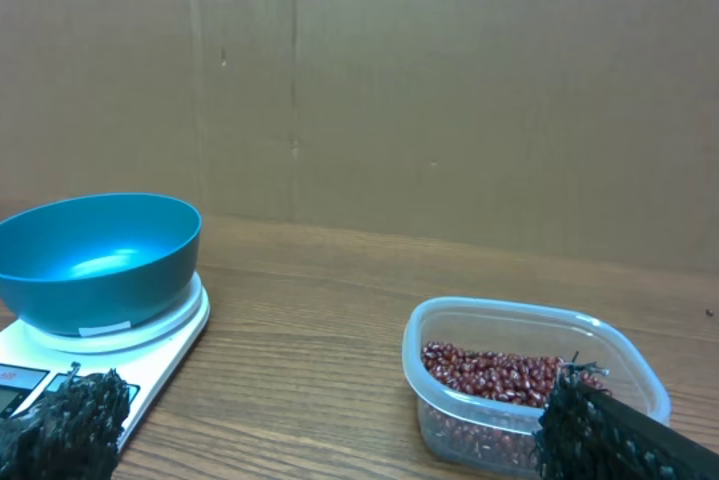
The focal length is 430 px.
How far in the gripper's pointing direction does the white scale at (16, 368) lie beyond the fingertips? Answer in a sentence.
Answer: The remaining forward travel before the fingers are even with the white scale at (16, 368) is 0.18m.
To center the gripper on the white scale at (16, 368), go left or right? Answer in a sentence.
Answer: The lateral correction needed for the white scale at (16, 368) is to the left.
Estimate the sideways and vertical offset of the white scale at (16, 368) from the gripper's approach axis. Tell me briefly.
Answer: Shift 0.24m left and 0.15m down.
